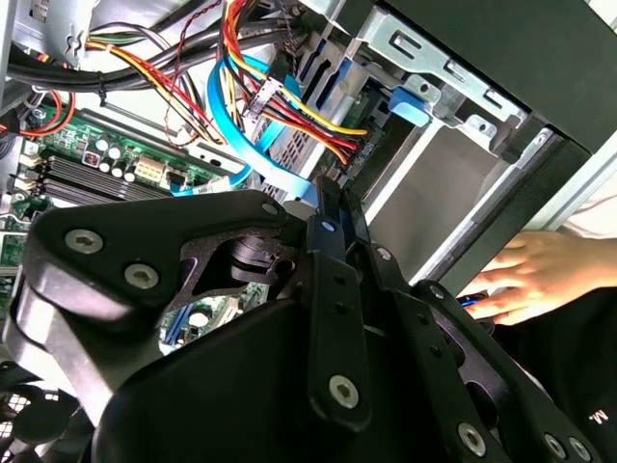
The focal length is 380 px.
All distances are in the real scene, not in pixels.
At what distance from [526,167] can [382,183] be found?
0.215ft

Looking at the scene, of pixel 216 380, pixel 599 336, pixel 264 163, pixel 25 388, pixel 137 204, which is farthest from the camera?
pixel 599 336

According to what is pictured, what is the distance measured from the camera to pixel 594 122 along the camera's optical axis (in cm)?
16.0

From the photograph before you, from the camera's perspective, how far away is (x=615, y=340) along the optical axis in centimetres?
62.1

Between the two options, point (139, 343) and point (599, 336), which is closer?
point (139, 343)

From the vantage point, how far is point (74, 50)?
0.690 feet

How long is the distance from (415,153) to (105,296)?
14.7 cm

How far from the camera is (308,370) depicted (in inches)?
2.56

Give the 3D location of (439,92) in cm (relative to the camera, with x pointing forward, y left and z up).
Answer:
(15.6, -5.4, 5.6)

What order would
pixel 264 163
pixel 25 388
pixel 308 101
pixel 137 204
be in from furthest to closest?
1. pixel 25 388
2. pixel 308 101
3. pixel 264 163
4. pixel 137 204

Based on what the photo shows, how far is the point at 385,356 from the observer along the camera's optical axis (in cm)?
8.7

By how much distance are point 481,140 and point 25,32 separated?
0.788 feet

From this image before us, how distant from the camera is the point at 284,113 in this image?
150 millimetres

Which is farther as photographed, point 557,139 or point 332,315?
point 557,139

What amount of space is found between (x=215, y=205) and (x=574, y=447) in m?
0.099

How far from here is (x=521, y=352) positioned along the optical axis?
768mm

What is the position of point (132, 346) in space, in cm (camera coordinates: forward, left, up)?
(7.0, 3.2, -2.2)

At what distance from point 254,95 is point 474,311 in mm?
392

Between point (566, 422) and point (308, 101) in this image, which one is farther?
point (308, 101)

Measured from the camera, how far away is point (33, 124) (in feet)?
0.861

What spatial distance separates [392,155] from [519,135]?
5.4cm

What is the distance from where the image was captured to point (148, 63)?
21.0cm

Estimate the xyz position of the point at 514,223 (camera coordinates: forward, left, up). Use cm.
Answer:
(18.4, -10.1, 0.3)
